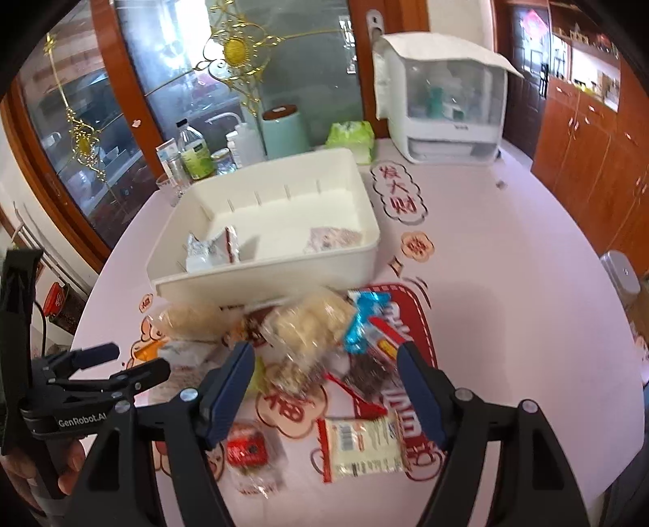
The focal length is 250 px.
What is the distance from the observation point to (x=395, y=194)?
1.406 ft

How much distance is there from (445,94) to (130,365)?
76.1 cm

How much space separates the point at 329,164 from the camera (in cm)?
40.8

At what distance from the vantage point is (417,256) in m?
0.335

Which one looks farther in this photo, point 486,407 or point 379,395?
point 379,395

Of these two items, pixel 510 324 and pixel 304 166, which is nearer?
pixel 510 324

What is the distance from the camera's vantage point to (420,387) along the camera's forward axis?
0.085 metres

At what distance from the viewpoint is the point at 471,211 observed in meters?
0.376

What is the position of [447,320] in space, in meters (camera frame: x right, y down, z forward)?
(0.147, 0.050, 0.271)

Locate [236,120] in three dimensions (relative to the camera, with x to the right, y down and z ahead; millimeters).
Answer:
(-249, -443, 555)

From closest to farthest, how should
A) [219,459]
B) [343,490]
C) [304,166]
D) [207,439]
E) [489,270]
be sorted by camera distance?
[207,439] < [343,490] < [219,459] < [489,270] < [304,166]

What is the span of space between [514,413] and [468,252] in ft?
1.031

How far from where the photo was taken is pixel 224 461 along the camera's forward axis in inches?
8.10

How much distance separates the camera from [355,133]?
47.1cm

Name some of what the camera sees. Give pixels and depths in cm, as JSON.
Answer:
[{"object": "white packet", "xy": [365, 450], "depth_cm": 19.0}, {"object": "green tissue pack", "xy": [351, 136], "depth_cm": 47.0}, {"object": "red packet", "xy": [246, 448], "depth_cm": 18.7}, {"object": "silver packet", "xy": [207, 251], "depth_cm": 31.7}, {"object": "small pinkish packet", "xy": [333, 239], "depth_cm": 31.7}, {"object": "white bin", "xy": [170, 279], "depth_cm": 26.3}]

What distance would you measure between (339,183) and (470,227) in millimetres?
247

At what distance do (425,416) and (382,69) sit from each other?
62.3 centimetres

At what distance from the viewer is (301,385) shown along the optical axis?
0.228 meters
